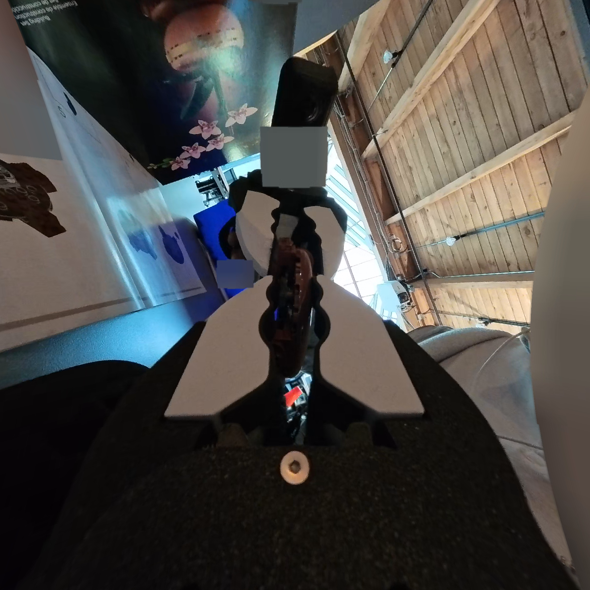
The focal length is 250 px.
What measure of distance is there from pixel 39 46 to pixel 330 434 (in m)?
0.316

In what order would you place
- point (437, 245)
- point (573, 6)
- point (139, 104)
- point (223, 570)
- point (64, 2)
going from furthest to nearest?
point (437, 245) → point (573, 6) → point (139, 104) → point (64, 2) → point (223, 570)

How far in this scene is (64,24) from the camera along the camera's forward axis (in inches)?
6.00

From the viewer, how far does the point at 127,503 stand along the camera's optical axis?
0.045 meters

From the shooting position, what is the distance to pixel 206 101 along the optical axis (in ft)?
0.804

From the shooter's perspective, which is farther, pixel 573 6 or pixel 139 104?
pixel 573 6

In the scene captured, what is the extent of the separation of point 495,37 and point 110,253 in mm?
3581

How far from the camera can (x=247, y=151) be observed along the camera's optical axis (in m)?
0.355

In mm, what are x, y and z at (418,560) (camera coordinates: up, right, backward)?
(-41, 19, -39)

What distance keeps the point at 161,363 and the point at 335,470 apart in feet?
0.194

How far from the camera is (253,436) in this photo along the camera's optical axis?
0.127 metres

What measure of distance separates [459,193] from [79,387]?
3.899 meters

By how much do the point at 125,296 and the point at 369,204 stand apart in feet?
15.286

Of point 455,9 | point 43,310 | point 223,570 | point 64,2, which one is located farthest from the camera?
point 455,9

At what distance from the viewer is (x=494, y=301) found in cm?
316.2

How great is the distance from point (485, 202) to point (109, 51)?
142.28 inches

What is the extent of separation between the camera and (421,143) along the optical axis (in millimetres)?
3377

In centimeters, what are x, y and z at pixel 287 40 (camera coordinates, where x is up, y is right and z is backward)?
(22.2, -0.6, -21.7)

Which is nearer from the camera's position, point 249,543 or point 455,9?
point 249,543

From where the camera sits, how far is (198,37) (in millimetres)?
187

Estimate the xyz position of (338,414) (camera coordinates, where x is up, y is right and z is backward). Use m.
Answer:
(-0.034, 0.013, -0.071)

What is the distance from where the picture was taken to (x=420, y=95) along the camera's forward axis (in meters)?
3.032

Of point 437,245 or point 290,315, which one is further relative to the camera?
point 437,245
